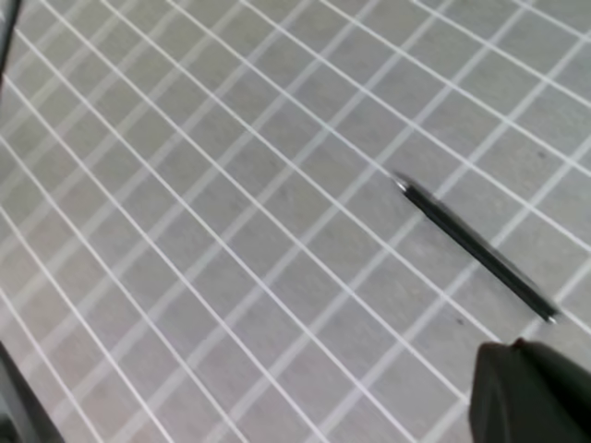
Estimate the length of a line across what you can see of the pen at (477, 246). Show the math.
Physical size ≈ 13.7 cm
Endpoints: (394, 174), (555, 315)
Apparent size = sqrt((555 - 394)^2 + (315 - 174)^2) = 214 px
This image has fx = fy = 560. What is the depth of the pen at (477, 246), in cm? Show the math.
Distance = focal length * physical size / apparent size = 560 * 13.7 / 214 = 35.9 cm
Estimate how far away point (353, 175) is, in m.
0.405
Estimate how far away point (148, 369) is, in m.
0.392
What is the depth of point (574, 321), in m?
0.335
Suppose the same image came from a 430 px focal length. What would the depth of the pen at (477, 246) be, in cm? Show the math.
Distance = focal length * physical size / apparent size = 430 * 13.7 / 214 = 27.5 cm
